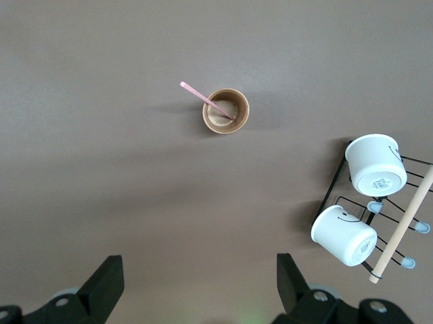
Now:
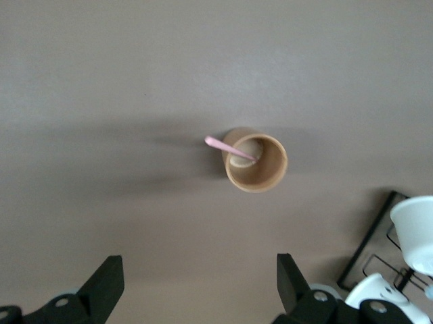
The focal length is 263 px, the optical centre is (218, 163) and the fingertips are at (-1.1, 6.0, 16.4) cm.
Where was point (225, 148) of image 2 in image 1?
[200, 96]
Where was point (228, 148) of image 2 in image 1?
[203, 97]
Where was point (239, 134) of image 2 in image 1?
[214, 93]
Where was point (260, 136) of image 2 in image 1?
[227, 89]
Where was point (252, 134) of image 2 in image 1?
[221, 88]
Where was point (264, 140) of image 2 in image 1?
[234, 96]
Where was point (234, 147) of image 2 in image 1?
[209, 99]
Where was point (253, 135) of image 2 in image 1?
[222, 89]
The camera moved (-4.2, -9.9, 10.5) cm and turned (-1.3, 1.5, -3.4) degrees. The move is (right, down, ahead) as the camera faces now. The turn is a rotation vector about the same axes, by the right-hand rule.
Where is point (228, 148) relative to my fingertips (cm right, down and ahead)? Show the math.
In image 1: (203, 97)
Lens distortion: small
With the camera's turn undone = (203, 97) rotated by (1.3, -1.5, 3.4) degrees = (200, 90)
Disparity in y = 90 − 148 = -58 px
Pixels from centre = 90 − 163 = -73 px
Depth = (focal length × move down − pixels from centre × move ahead) / disparity = (263 × (-9.9) − (-73) × 10.5) / (-58) = (-2603.7 − (-766.5)) / (-58) = -1837.2 / (-58) = 31.7 cm
Right of the camera = (x − centre x) × depth / focal length = (228 − 218) × 31.7 / 263 = 1.2 cm
Down from the camera = (y − centre y) × depth / focal length = (148 − 163) × 31.7 / 263 = -1.8 cm
From the fingertips = (right, down, depth) − fingertips = (1.2, -1.8, 31.7) − (-1.1, 6.0, 16.4) = (2.3, -7.8, 15.3) cm
Between the fingers? no
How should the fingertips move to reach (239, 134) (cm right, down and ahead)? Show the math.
In image 1: (214, 93)
Lens distortion: small
With the camera's turn undone = (214, 93) rotated by (1.3, -1.5, 3.4) degrees = (211, 86)
Disparity in y = 86 − 134 = -48 px
Pixels from centre = 86 − 163 = -77 px
Depth = (focal length × move down − pixels from centre × move ahead) / disparity = (263 × (-9.9) − (-77) × 10.5) / (-48) = (-2603.7 − (-808.5)) / (-48) = -1795.2 / (-48) = 37.4 cm
Right of the camera = (x − centre x) × depth / focal length = (239 − 218) × 37.4 / 263 = 3.0 cm
Down from the camera = (y − centre y) × depth / focal length = (134 − 163) × 37.4 / 263 = -4.1 cm
From the fingertips = (right, down, depth) − fingertips = (3.0, -4.1, 37.4) − (-1.1, 6.0, 16.4) = (4.1, -10.1, 21.0) cm
Between the fingers? no
